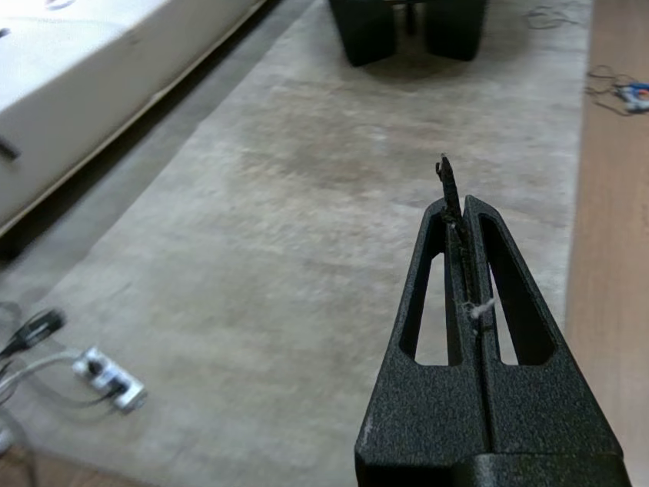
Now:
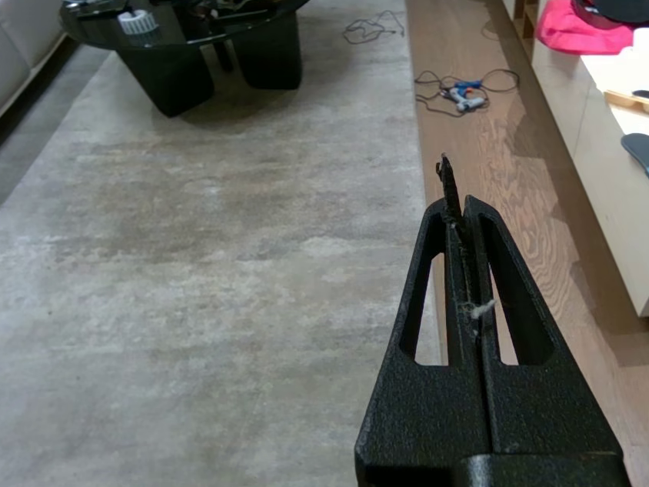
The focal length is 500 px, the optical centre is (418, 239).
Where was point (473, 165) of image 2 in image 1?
[631, 165]
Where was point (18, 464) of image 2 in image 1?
[192, 319]
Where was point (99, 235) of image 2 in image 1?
[279, 154]
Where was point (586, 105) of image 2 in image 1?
out of view
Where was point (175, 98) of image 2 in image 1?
[362, 50]
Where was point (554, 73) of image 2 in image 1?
out of view
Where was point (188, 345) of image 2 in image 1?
[337, 263]
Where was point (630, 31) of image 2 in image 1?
out of view
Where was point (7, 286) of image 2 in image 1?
[204, 179]
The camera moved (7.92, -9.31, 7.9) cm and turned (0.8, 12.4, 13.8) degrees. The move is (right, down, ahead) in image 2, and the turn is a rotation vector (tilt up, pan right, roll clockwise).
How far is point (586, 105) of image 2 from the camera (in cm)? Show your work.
Same point in image 1: out of view, so can't triangulate
Depth ≈ 135.1 cm
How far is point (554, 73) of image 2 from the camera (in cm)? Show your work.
Same point in image 1: out of view, so can't triangulate
Depth ≈ 160.8 cm
